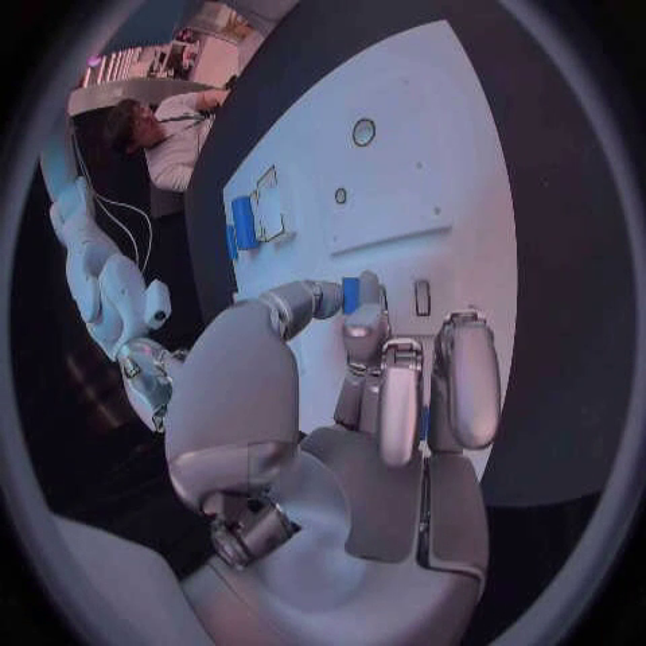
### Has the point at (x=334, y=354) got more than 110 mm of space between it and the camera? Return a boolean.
True

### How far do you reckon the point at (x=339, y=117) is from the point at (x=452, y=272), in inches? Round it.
About 6 in

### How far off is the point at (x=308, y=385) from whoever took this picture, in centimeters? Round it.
About 26 cm

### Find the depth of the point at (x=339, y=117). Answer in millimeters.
About 131 mm

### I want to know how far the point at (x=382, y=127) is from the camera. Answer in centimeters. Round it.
About 11 cm

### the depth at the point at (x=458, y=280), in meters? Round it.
About 0.12 m

